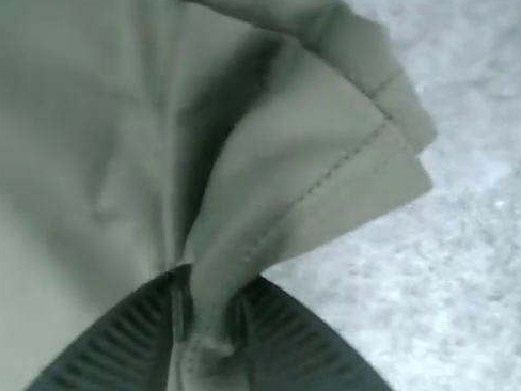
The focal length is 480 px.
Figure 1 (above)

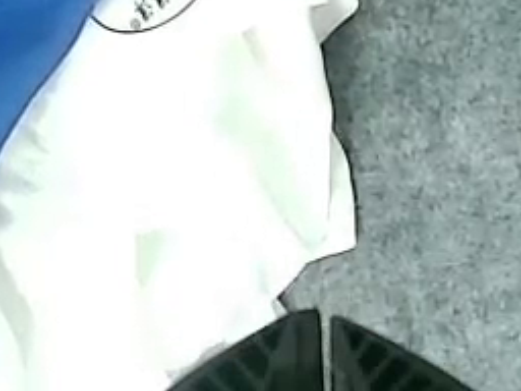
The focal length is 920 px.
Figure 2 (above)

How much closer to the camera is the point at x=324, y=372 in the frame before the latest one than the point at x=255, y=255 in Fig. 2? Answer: 11.0cm
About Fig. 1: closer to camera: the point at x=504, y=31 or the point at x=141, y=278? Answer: the point at x=504, y=31
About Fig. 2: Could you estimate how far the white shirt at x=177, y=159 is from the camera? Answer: 20.1cm
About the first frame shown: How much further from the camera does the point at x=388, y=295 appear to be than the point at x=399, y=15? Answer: 4.5cm
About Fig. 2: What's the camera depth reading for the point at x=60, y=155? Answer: 20.3cm
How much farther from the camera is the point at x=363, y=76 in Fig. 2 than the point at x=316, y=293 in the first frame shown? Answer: 7.1cm
